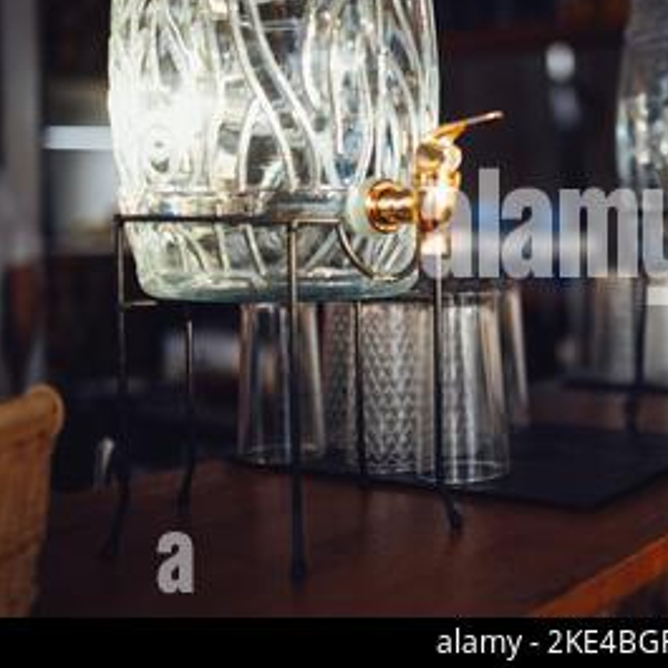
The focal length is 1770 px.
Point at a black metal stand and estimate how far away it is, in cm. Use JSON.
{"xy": [293, 379], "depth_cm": 112.1}
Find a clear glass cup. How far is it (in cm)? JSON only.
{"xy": [276, 386], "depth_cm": 137.7}
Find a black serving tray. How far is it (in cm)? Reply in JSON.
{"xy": [563, 467], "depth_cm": 131.6}
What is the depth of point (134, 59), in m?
1.163
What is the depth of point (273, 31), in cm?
113.7
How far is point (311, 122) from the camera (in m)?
1.144
